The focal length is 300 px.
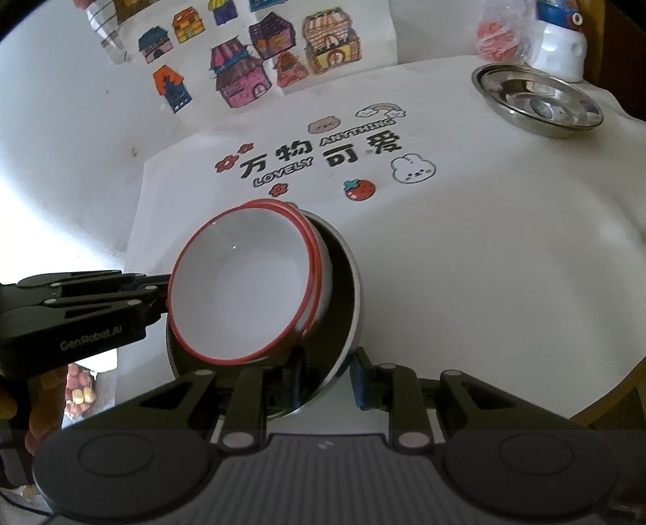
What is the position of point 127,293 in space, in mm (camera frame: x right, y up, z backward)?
(-119, -8, -148)

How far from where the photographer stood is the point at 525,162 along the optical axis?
0.738 feet

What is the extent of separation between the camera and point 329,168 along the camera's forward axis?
279 mm

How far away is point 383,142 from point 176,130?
333mm

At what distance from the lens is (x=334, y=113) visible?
33.1 centimetres

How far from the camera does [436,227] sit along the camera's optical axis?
21.6 centimetres

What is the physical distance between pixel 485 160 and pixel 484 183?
3.4cm

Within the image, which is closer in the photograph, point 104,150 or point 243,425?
point 243,425

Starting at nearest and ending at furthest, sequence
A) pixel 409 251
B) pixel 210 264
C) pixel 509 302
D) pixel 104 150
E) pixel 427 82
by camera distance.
pixel 210 264, pixel 509 302, pixel 409 251, pixel 427 82, pixel 104 150

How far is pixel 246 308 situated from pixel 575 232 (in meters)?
0.25

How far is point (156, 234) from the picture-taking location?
30.4cm

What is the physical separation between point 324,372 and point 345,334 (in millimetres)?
18

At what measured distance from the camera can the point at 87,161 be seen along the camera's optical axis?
364 mm

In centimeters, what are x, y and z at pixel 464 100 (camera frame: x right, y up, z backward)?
(16.9, 22.4, -29.2)

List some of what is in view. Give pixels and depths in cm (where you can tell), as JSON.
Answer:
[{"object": "steel bowl", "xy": [347, 307], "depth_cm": 12.7}, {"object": "white bottle", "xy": [558, 48]}, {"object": "shallow steel plate", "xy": [537, 96], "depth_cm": 25.3}]

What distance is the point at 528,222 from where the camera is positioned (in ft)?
0.64

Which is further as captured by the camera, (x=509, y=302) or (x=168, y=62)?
(x=168, y=62)

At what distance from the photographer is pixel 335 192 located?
10.23 inches
